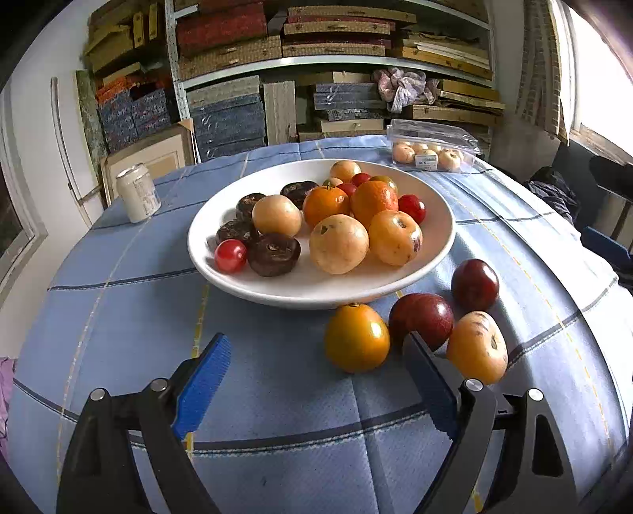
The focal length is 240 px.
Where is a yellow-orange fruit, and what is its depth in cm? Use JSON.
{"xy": [356, 338], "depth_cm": 12.1}
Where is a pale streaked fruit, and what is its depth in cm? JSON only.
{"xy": [477, 348], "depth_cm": 10.7}
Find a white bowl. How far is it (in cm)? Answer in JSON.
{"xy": [206, 222], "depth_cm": 23.0}
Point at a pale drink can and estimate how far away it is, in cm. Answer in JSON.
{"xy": [137, 192], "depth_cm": 29.0}
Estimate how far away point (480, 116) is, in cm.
100.7
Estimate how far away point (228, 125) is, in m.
1.070
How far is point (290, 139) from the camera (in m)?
1.202
